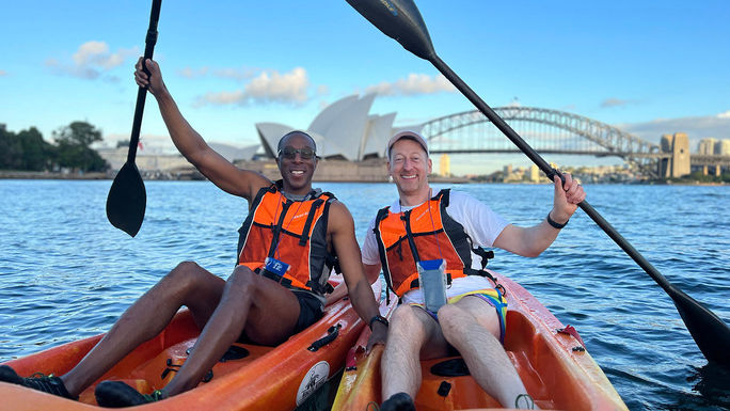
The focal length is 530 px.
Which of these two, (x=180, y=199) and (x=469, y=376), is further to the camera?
(x=180, y=199)

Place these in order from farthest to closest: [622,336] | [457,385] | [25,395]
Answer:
[622,336], [457,385], [25,395]

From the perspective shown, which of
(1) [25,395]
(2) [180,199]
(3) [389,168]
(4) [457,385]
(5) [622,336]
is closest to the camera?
(1) [25,395]

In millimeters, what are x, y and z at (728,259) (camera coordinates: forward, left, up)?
(8367, -5785, -867)

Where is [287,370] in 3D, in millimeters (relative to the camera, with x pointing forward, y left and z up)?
(2691, 396, -847)

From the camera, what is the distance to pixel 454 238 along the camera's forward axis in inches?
115

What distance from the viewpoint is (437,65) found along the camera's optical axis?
3.45 metres

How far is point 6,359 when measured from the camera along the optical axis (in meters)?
4.05

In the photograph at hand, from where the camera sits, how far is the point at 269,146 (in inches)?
2090

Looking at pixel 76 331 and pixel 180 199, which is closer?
pixel 76 331

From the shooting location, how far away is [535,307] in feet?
11.5

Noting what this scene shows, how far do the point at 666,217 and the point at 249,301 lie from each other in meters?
18.3

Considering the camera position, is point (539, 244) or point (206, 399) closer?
point (206, 399)

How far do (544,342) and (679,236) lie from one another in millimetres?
10958

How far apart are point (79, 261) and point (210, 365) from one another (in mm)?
7400

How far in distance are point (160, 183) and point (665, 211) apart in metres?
59.2

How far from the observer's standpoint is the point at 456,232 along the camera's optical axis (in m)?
2.91

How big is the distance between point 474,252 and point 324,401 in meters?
1.30

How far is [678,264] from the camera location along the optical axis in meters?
8.10

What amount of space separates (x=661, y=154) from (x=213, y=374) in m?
85.0

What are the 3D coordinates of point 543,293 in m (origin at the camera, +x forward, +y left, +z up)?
(6.34, -2.16, -1.05)

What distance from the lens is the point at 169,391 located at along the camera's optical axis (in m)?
2.11

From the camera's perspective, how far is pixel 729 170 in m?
79.6
